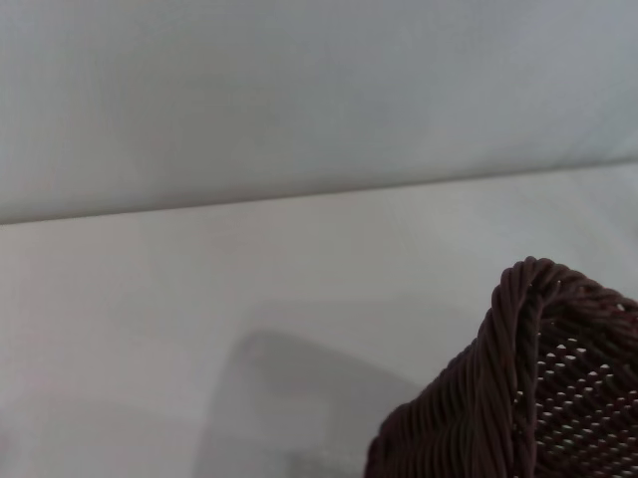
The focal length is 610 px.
**Determine whether the spot at pixel x=189, y=132 is positioned at a distance of less than 6in from the camera. True or false?**
false

**Any idea how far the spot at pixel x=154, y=271 is from the spot at pixel x=41, y=307?**
2.5in

**Tell me how far it is between the spot at pixel x=98, y=451 and the spot at pixel x=342, y=330.**
6.3in

**How much distance separates the camera from the spot at pixel x=154, y=271?**
13.5in

**Is distance camera to the spot at pixel x=41, y=307 smaller than 30in? True or false?**
true

**Need depth of the spot at pixel x=278, y=235 from the camera.**
15.9in

**Guess how far the spot at pixel x=98, y=451 is from the lens.**
10.7in

